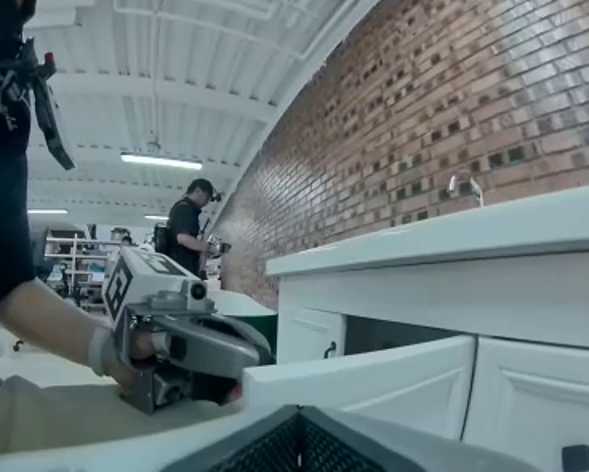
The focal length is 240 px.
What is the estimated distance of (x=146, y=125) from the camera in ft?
9.97

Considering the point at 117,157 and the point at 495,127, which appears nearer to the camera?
the point at 495,127

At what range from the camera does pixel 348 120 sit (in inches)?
55.60

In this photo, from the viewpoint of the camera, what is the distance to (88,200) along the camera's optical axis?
418.4 centimetres

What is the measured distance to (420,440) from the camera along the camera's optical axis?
0.06m

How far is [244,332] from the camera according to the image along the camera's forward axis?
20.1 centimetres

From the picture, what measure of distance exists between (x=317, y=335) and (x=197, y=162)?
357.3 cm

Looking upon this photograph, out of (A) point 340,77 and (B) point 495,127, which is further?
(A) point 340,77

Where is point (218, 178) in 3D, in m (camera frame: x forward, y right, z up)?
(4.716, -1.484, 1.156)

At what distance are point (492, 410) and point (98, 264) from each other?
6.10 metres

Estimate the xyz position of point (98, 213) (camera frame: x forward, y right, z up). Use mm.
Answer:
(4324, -4033, 614)

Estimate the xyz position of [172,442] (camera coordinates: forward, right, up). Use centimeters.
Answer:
(5.4, -4.0, -6.3)

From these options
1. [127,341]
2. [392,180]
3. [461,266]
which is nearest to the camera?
[127,341]

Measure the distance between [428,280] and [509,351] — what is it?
0.14 meters

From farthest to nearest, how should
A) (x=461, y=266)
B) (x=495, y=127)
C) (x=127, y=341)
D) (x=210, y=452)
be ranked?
1. (x=495, y=127)
2. (x=461, y=266)
3. (x=127, y=341)
4. (x=210, y=452)

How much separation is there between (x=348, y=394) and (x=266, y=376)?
0.07 metres

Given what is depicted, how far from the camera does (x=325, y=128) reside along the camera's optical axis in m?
1.64

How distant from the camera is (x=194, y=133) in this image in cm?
345.6

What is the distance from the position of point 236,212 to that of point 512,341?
3891mm

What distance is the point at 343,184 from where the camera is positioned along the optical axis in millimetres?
1363

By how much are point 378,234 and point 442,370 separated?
0.701 feet

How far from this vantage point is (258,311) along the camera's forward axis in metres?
2.03
